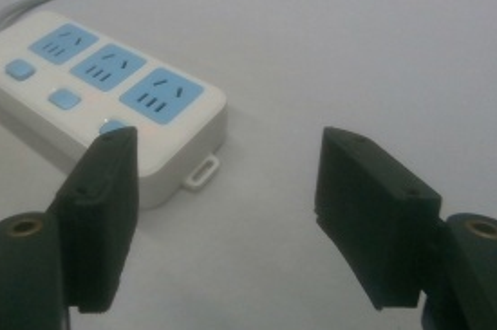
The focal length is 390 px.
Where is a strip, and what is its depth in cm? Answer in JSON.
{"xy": [100, 98], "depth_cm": 21.1}
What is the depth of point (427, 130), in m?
0.223
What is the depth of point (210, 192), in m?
0.204
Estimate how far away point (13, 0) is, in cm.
34.9
